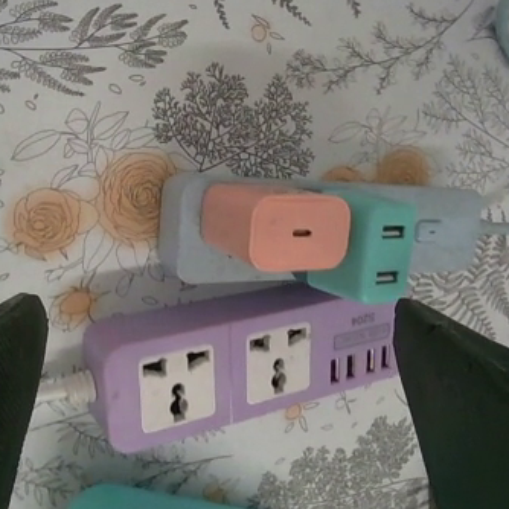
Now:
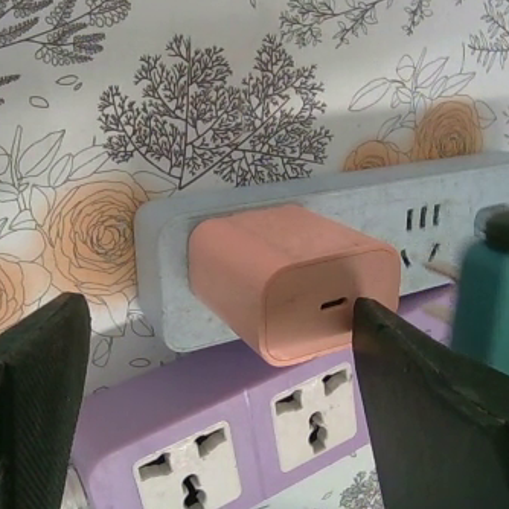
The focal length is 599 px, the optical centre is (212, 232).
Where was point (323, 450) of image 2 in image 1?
[282, 393]
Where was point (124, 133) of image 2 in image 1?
[167, 122]
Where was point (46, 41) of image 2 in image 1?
[127, 49]
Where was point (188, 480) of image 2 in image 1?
[176, 388]
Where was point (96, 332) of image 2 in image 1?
[123, 268]
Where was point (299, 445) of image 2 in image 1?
[263, 383]
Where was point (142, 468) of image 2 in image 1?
[145, 366]
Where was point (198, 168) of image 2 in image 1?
[215, 159]
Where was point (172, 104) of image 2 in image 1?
[204, 109]
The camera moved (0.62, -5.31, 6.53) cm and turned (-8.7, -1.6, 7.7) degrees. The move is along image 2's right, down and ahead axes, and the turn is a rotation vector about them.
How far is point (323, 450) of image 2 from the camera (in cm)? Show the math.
Match in image 1: (282, 393)
Lens distortion: small
Without the rotation = (282, 393) rotated by (8.7, 1.6, -7.7) degrees = (311, 288)
Disparity in y = 288 - 450 = -162 px
Pixels from centre = 288 - 232 = 56 px
Depth = (focal length · move down - pixels from centre · move ahead) / disparity = (599 · (-5.31) - 56 · 6.53) / (-162) = (-3180.69 - 365.68) / (-162) = -3546.37 / (-162) = 21.9 cm
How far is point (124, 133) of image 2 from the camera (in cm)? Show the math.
Match in image 1: (167, 122)
Lens distortion: small
Without the rotation = (167, 122) rotated by (8.7, 1.6, -7.7) degrees = (161, 31)
Disparity in y = 31 - 133 = -102 px
Pixels from centre = 31 - 232 = -201 px
Depth = (focal length · move down - pixels from centre · move ahead) / disparity = (599 · (-5.31) - (-201) · 6.53) / (-102) = (-3180.69 - (-1312.53)) / (-102) = -1868.16 / (-102) = 18.3 cm
